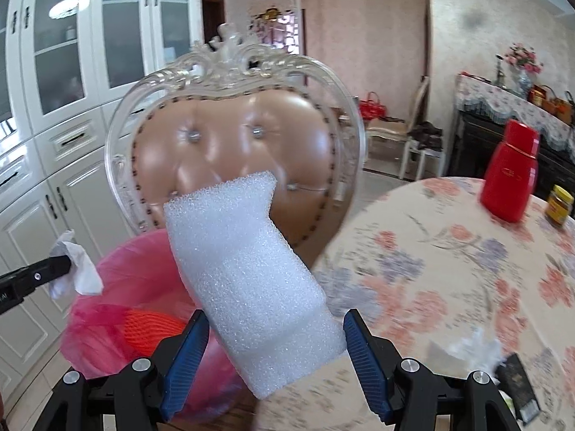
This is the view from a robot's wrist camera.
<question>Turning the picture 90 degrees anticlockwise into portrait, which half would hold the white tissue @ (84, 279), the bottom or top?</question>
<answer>bottom</answer>
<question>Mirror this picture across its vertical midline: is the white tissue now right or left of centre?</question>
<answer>right</answer>
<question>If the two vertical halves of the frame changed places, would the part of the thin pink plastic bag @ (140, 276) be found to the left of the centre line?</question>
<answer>no</answer>
